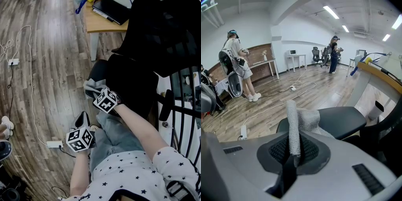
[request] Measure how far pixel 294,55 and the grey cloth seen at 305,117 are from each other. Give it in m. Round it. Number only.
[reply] 2.9
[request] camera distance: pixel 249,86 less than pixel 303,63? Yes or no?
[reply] Yes
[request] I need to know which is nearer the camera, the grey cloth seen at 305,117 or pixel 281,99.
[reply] grey cloth seen at 305,117
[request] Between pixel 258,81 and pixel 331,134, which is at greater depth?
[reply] pixel 258,81
